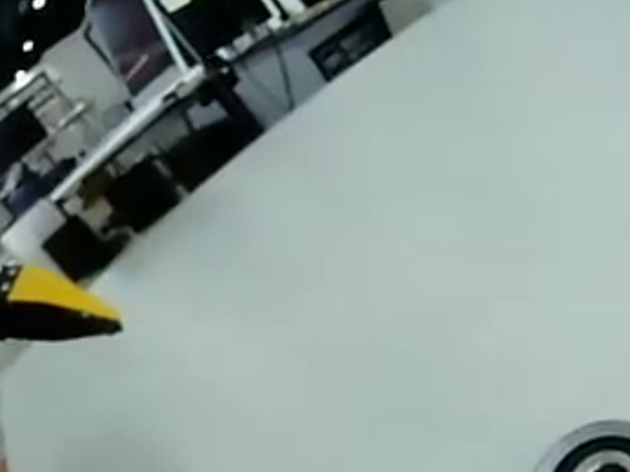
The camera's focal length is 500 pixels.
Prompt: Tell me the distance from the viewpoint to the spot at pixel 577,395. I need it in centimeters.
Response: 13.5 cm

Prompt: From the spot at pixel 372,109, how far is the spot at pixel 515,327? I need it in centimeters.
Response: 35.5 cm

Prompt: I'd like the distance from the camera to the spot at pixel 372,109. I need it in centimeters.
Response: 48.9 cm

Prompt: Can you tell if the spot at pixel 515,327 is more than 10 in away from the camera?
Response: no

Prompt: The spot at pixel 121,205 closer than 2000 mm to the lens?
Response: no

